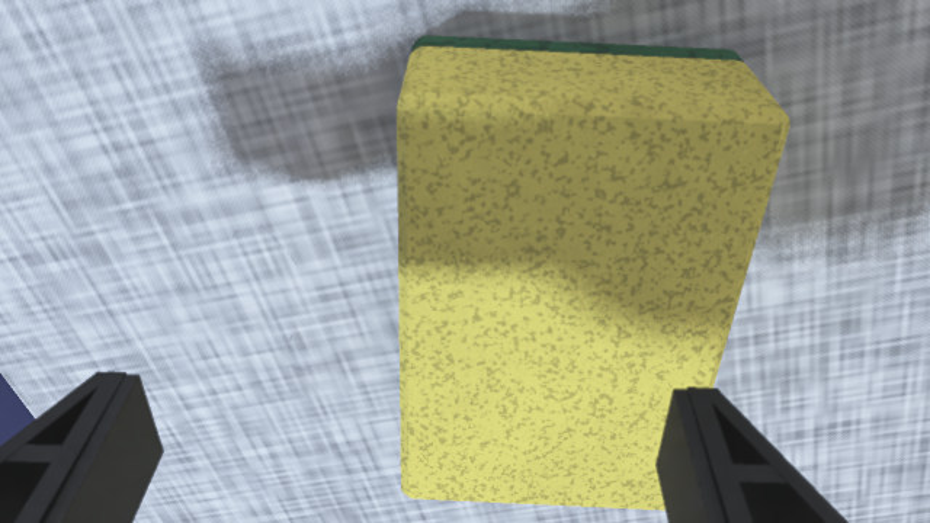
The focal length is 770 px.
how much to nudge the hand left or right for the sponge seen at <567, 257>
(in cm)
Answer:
The left/right gap between the gripper fingers and the sponge seen at <567, 257> measures 2.8 centimetres to the right.
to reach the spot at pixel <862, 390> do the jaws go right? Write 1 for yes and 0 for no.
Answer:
1
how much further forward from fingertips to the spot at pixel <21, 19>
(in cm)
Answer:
Moving straight along its axis, the tool tip reaches the level of the spot at pixel <21, 19> after 7.5 centimetres.
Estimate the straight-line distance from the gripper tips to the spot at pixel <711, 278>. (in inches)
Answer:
The separation between the fingertips and the spot at pixel <711, 278> measures 2.7 inches.
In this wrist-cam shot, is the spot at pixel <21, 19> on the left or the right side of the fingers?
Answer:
The spot at pixel <21, 19> is positioned to the gripper's left.
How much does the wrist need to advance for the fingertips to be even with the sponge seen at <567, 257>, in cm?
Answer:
Along the gripper's pointing direction, the sponge seen at <567, 257> lies ahead of the fingertips by 4.0 centimetres.
